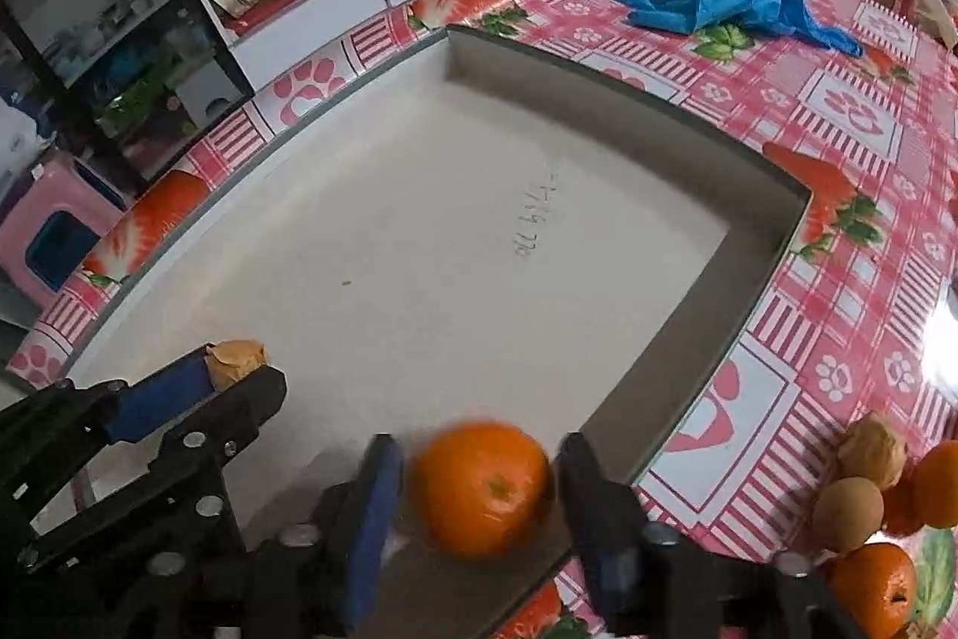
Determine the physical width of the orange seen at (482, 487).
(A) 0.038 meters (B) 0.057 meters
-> A
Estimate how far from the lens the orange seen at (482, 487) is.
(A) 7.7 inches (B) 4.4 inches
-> B
